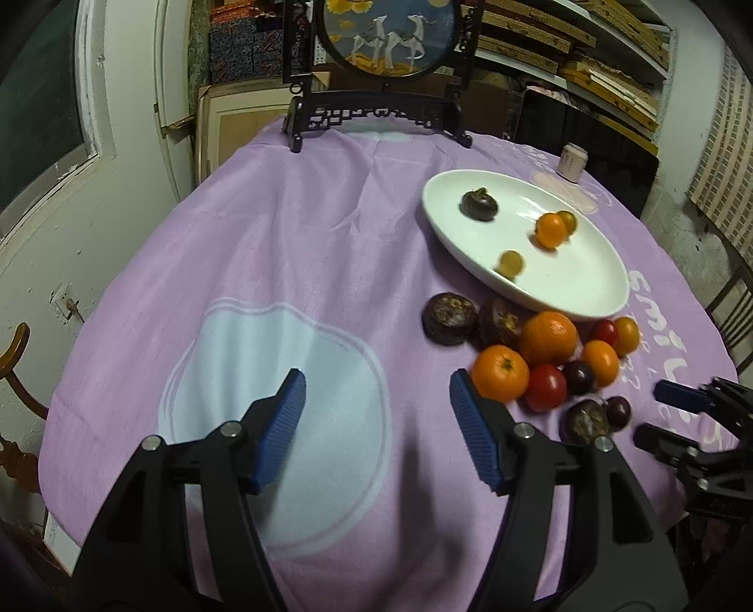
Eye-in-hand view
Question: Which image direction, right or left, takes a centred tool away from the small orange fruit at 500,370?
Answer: left

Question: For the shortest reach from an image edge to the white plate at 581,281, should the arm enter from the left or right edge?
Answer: right

